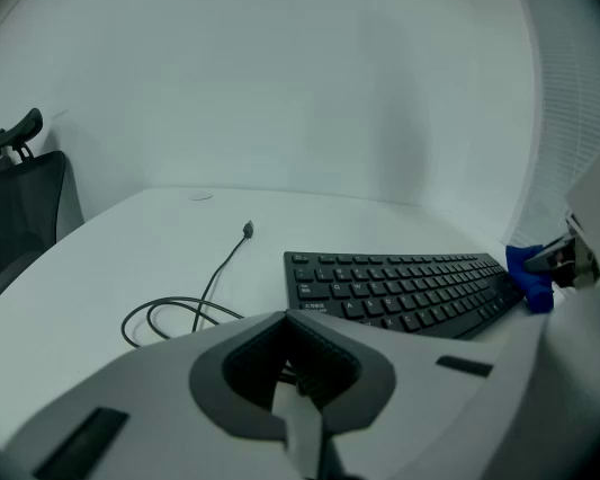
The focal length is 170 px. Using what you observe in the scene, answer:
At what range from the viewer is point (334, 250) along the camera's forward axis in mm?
239

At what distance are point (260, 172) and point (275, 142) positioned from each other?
3.59 inches

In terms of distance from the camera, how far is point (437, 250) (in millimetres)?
276

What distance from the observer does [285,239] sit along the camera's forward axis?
24.7 centimetres

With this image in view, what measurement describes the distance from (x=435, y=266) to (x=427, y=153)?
20.29 inches

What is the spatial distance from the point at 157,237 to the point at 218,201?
17.2 cm

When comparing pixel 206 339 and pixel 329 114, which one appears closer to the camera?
pixel 206 339

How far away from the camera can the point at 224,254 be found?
197 millimetres

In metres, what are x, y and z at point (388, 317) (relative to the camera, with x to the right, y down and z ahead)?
(0.070, 0.061, 0.122)

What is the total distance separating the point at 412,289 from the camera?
149 mm

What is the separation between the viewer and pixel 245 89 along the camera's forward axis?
1.030 ft

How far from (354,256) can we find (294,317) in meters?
0.108

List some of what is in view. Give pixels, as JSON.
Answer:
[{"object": "thin dark cable", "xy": [180, 316]}, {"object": "dark office chair", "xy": [11, 202]}]

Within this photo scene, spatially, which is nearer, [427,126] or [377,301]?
[377,301]

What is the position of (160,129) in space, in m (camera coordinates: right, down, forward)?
(-0.366, -0.289, 0.309)

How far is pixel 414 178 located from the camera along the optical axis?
1.705 ft

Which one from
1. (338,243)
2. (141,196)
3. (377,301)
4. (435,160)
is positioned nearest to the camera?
(377,301)

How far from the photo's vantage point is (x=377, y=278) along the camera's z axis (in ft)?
0.514
